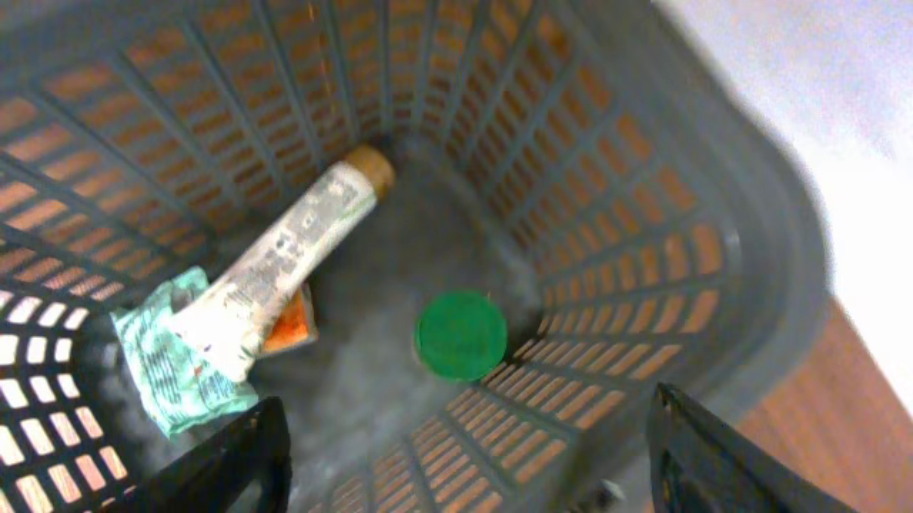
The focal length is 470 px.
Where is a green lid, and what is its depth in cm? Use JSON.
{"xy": [464, 334], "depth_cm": 33.4}
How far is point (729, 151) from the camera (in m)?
0.210
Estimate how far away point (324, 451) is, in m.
0.376
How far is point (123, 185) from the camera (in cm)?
28.0
